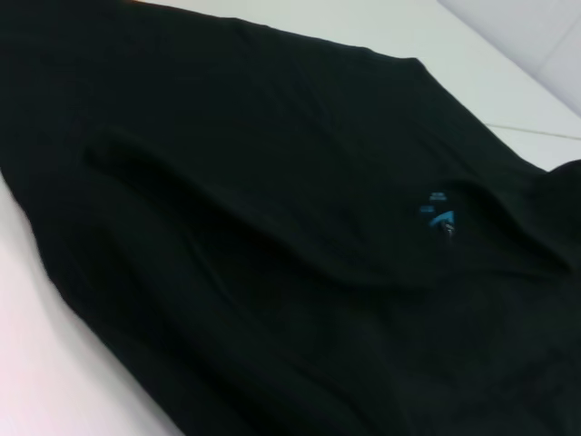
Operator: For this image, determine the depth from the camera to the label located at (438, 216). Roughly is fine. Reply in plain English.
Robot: From where the picture was taken, the label located at (438, 216) is about 397 mm away.
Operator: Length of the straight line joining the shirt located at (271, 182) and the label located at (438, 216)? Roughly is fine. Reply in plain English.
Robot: Measured point to point, the shirt located at (271, 182) and the label located at (438, 216) are 134 mm apart.
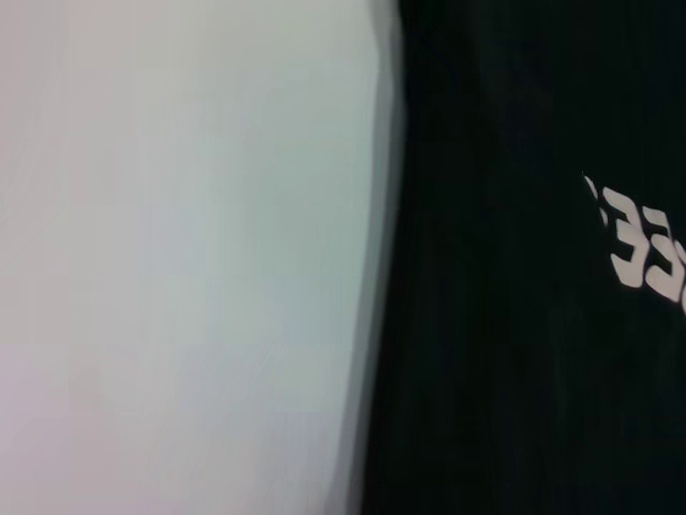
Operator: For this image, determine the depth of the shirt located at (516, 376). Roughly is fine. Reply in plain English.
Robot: From where the picture was taken, the shirt located at (516, 376) is about 251 mm away.
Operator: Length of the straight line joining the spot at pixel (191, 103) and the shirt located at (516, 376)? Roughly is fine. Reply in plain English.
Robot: Measured point to point, the spot at pixel (191, 103) and the shirt located at (516, 376) are 155 mm apart.
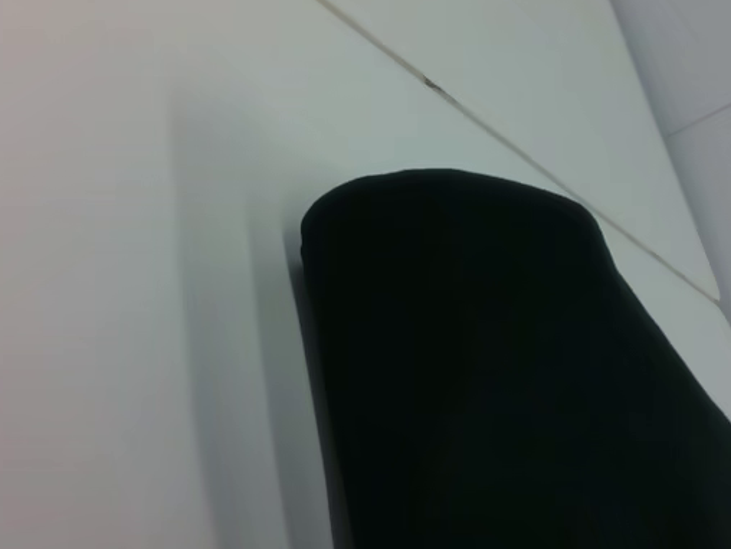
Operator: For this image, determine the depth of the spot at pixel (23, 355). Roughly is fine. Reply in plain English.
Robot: From where the picture was taken, the spot at pixel (23, 355) is about 166 mm away.
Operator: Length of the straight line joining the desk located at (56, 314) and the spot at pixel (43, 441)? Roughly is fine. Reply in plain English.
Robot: Measured point to point, the desk located at (56, 314) and the spot at pixel (43, 441) are 27 mm apart.
